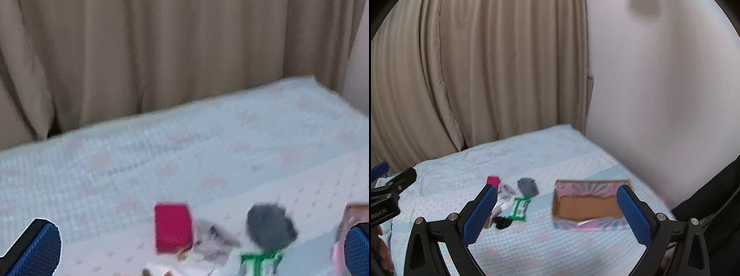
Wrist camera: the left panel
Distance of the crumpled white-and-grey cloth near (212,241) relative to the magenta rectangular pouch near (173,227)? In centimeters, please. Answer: 8.6 cm
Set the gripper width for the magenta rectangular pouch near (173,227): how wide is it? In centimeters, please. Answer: 7.5 cm
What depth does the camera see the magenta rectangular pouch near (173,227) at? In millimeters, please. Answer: 650 mm
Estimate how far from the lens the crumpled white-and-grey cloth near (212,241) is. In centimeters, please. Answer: 65.7 cm
